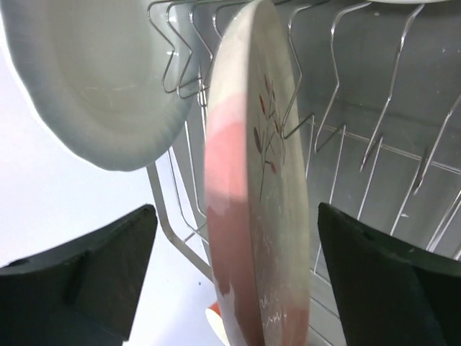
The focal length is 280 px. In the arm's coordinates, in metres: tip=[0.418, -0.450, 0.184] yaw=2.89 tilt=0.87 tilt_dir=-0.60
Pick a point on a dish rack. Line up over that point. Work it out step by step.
Dish rack: at (374, 137)
Spot straight below the gripper: (376, 124)
Error right in the picture ~ 0.001 m
Error up in the picture ~ -0.012 m
Picture right, in the arm's axes = (cos(yaw), sin(yaw)) = (cos(2.89), sin(2.89)) = (-0.969, 0.249)
Picture up, in the arm's axes = (-sin(yaw), cos(yaw)) = (-0.249, -0.969)
Move = error right * picture right + error up * picture up = 0.001 * (-0.969, 0.249) + (-0.012) * (-0.249, -0.969) = (0.002, 0.012) m
New position = tip + move = (0.418, -0.450) + (0.002, 0.012) = (0.420, -0.438) m
Length of the move = sqrt(0.002**2 + 0.012**2) = 0.012 m
Already lined up (within 0.02 m)? 0.012 < 0.02, so yes
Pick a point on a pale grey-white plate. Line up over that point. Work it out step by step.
Pale grey-white plate: at (101, 79)
Spot straight below the gripper: (376, 124)
Error right in the picture ~ -0.143 m
Error up in the picture ~ 0.040 m
Picture right, in the arm's axes = (cos(yaw), sin(yaw)) = (cos(2.89), sin(2.89)) = (-0.969, 0.249)
Picture up, in the arm's axes = (-sin(yaw), cos(yaw)) = (-0.249, -0.969)
Move = error right * picture right + error up * picture up = -0.143 * (-0.969, 0.249) + 0.040 * (-0.249, -0.969) = (0.129, -0.074) m
New position = tip + move = (0.418, -0.450) + (0.129, -0.074) = (0.547, -0.524) m
Length of the move = sqrt(0.129**2 + (-0.074)**2) = 0.149 m
Already lined up (within 0.02 m)? 0.149 >= 0.02, so no
